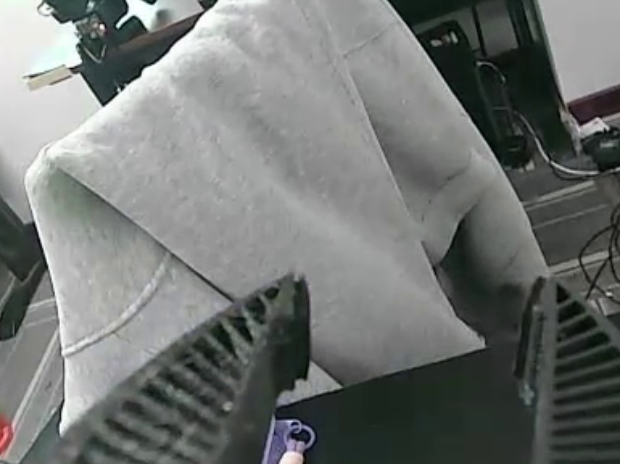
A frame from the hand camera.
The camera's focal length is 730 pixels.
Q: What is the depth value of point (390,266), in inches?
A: Around 22.5 inches.
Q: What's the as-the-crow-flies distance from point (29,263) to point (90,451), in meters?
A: Around 2.776 meters.
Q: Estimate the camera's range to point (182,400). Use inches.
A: It's about 4.1 inches away.
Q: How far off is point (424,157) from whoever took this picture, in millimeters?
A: Somewhere near 675 millimeters.
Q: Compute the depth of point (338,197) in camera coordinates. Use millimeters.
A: Depth: 546 millimeters.
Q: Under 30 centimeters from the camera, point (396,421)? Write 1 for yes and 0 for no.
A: 0
